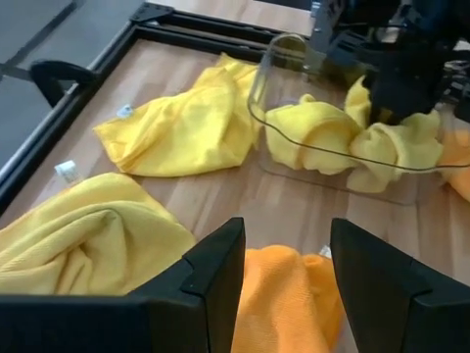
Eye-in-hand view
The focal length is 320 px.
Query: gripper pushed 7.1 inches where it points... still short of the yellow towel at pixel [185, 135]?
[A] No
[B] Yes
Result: B
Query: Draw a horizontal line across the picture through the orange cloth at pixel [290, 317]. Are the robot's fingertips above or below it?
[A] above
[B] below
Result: A
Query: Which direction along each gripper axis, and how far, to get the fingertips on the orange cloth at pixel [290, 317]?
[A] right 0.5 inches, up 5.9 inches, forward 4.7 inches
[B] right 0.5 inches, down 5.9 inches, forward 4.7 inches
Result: B
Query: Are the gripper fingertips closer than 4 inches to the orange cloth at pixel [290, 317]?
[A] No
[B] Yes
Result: A
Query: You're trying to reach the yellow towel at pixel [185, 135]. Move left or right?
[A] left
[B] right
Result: A
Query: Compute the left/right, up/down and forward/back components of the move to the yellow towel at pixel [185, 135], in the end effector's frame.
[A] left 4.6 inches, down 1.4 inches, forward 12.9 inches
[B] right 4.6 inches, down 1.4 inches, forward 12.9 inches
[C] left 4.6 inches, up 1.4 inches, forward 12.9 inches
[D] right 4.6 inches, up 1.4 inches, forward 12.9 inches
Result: A
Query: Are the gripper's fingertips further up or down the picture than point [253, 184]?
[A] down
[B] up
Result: A
